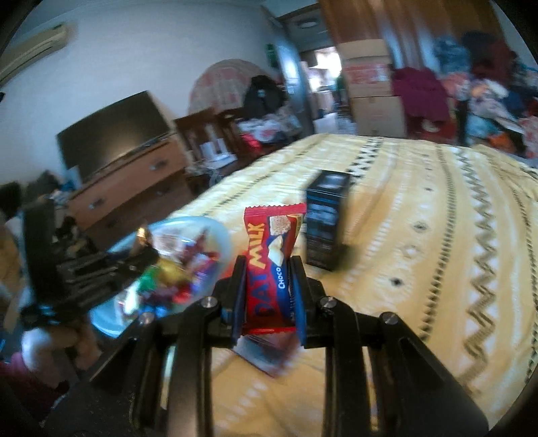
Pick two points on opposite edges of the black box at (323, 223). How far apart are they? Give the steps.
Actual size ≈ 19.8 cm
Edges: (318, 267), (330, 170)
Size in the image = √((330 − 318)² + (267 − 170)²) = 98 px
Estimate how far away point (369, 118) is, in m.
1.369
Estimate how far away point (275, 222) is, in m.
0.118
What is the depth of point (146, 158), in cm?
103.6
